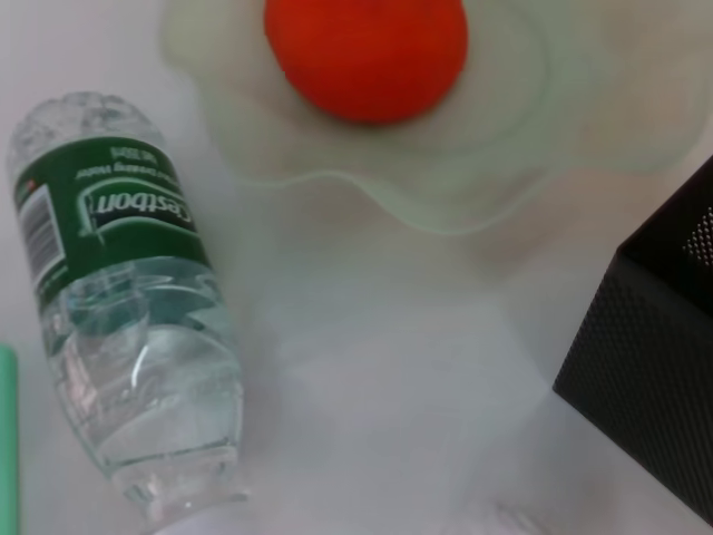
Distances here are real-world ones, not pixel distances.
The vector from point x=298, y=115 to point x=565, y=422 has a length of 17 centimetres.
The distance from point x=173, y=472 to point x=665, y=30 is 26 centimetres.
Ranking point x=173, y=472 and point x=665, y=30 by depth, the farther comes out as point x=665, y=30.
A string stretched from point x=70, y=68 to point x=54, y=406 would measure 17 centimetres.
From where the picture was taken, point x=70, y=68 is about 34 centimetres away.
